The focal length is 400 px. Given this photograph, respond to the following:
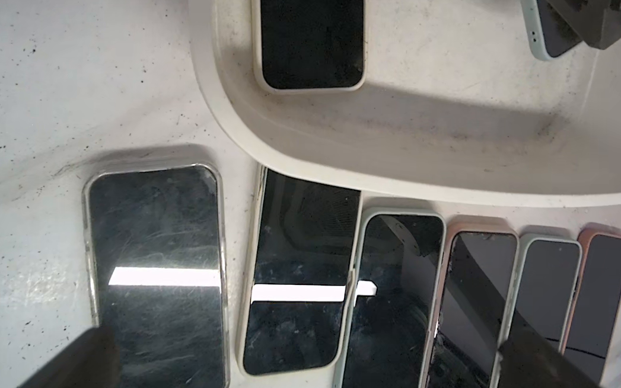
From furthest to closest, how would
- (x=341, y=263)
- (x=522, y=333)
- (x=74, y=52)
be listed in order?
(x=341, y=263) > (x=74, y=52) > (x=522, y=333)

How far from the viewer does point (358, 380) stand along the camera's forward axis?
1.065 ft

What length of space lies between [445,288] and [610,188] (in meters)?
0.137

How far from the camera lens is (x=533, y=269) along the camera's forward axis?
37.1 cm

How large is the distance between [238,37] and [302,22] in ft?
0.134

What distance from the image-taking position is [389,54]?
0.898 ft

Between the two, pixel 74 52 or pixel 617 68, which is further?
pixel 617 68

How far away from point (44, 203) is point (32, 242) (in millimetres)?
21

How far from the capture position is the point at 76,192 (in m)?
0.231

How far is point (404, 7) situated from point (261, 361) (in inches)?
9.85

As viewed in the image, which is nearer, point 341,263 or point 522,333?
point 522,333

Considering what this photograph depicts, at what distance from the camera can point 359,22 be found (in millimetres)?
250

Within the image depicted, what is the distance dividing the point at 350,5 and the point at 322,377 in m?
0.254

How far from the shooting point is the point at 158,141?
0.239 metres

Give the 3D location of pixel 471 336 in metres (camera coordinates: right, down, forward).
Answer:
(0.137, 0.111, 0.361)

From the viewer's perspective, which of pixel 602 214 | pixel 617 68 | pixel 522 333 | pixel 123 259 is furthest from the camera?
pixel 602 214

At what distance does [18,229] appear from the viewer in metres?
0.225

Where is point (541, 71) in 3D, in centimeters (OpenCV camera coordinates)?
(19.8, -9.8, 32.7)

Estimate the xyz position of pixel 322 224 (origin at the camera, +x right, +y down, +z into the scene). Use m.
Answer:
(0.008, 0.018, 0.280)

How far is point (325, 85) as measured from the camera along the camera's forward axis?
0.252m

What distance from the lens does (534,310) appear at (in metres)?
0.385

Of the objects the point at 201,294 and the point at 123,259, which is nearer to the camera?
the point at 123,259

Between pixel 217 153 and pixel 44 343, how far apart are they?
0.458 feet
